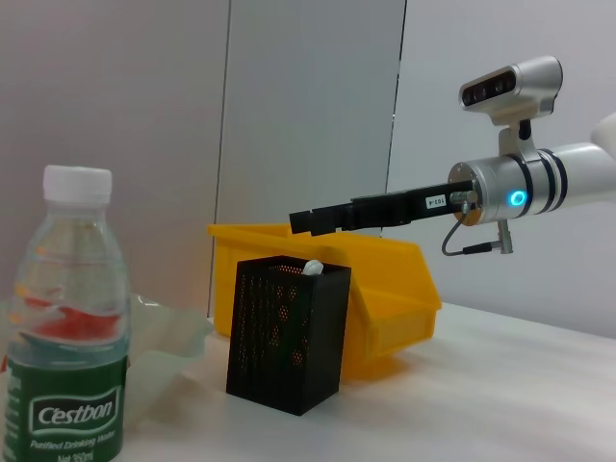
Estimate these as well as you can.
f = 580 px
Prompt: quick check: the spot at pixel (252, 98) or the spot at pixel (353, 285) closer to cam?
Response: the spot at pixel (353, 285)

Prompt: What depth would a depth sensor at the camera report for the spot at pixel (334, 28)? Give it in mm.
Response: about 845mm

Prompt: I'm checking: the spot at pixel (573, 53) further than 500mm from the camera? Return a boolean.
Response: true

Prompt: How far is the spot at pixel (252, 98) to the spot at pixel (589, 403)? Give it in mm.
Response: about 497mm

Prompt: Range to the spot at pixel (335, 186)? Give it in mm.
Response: about 905mm

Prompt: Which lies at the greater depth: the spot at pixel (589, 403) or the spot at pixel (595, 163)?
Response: the spot at pixel (589, 403)

